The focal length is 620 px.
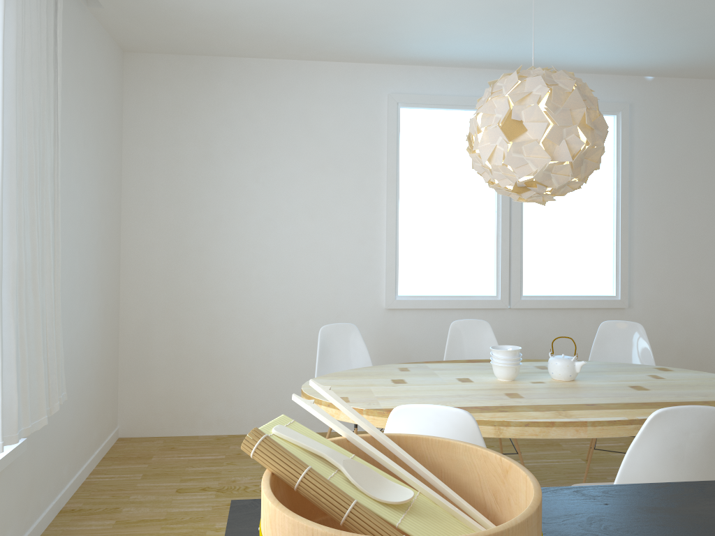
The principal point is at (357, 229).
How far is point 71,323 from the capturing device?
332 centimetres

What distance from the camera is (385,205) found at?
15.0 ft

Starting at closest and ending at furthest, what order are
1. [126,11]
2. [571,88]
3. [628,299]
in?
[571,88] < [126,11] < [628,299]

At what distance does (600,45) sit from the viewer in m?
4.07

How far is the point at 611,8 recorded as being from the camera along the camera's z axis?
11.2ft

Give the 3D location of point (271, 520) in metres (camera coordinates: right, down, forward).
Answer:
(-0.11, 0.36, 0.75)

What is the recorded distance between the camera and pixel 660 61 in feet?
14.5

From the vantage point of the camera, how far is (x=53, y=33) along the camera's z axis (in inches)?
112

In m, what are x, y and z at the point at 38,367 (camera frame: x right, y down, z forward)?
(-1.30, 0.57, 2.53)

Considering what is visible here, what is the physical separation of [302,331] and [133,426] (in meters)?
1.34

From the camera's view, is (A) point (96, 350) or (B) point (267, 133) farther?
(B) point (267, 133)

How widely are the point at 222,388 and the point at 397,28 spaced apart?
107 inches

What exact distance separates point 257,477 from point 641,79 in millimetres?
4023

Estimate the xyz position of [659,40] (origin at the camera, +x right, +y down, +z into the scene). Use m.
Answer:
(1.94, -1.21, 3.97)

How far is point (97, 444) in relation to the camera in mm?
3829

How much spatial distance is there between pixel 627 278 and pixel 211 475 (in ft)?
10.9

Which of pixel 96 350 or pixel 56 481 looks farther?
pixel 96 350

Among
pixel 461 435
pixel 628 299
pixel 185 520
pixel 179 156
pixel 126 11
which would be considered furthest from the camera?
pixel 628 299

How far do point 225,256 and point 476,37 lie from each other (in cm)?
227

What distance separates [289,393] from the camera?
175 inches

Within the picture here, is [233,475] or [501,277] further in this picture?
[501,277]

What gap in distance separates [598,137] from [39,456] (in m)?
2.94

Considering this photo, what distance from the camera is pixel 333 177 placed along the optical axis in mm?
4516
